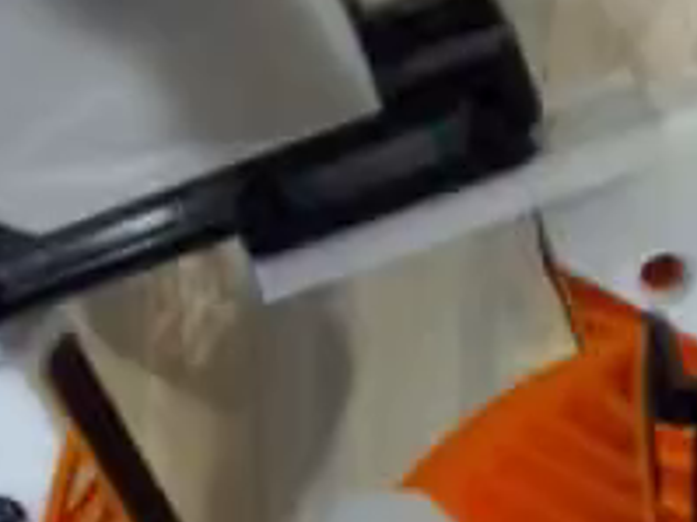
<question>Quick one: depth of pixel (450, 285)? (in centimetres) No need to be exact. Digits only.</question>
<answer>42</answer>
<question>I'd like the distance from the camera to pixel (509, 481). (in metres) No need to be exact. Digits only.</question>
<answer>0.17</answer>
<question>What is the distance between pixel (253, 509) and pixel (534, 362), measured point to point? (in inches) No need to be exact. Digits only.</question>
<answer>4</answer>
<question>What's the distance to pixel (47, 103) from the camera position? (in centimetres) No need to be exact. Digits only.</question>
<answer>16</answer>
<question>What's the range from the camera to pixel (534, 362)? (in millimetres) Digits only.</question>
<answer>430</answer>
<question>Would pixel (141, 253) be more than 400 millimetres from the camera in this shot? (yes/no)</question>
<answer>no</answer>
